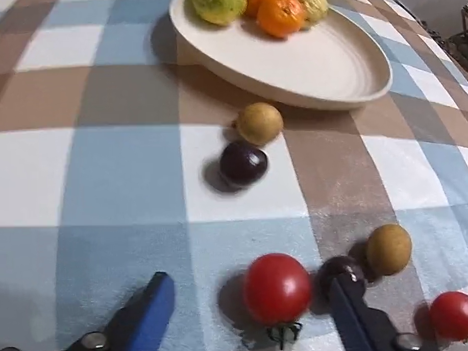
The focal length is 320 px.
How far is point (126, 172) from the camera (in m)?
0.176
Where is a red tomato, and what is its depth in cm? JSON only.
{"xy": [277, 288], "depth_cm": 13.2}
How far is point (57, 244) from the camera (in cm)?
14.1
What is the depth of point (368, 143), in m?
0.246
